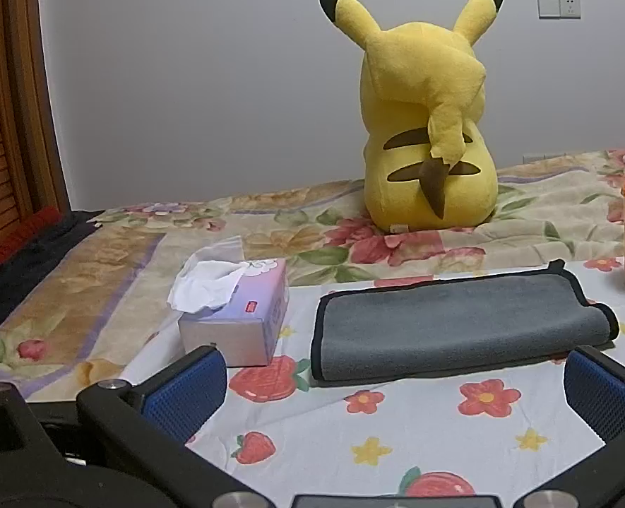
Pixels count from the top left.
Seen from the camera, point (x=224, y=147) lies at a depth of 1.9 m.
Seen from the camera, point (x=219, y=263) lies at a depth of 0.6 m.
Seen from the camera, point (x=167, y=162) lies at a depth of 1.9 m.
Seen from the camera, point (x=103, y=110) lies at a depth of 1.9 m.
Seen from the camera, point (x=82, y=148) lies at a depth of 1.9 m.
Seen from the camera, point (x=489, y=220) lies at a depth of 0.9 m.
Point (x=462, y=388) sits 0.4 m from the camera.
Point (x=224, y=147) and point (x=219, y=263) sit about 1.4 m from each other.
